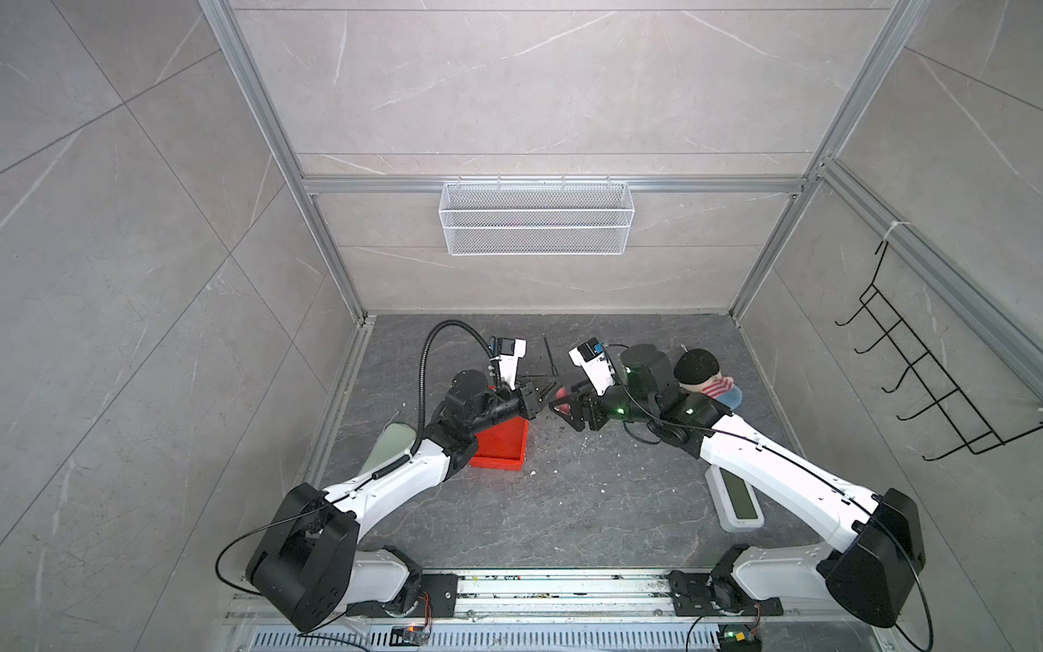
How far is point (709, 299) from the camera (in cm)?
125.3
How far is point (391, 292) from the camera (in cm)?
121.4
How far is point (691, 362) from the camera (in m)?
1.011
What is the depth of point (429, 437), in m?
0.617
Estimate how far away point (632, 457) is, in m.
0.937
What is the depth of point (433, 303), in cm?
126.3
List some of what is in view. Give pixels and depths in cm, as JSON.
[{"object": "white wire mesh basket", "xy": [592, 221], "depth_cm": 90.8}]
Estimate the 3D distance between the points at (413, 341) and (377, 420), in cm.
26.5
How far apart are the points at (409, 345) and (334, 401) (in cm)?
25.1
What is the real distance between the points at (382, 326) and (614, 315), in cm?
71.3
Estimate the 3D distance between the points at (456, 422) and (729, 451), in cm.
39.6
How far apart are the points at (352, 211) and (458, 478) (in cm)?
71.3
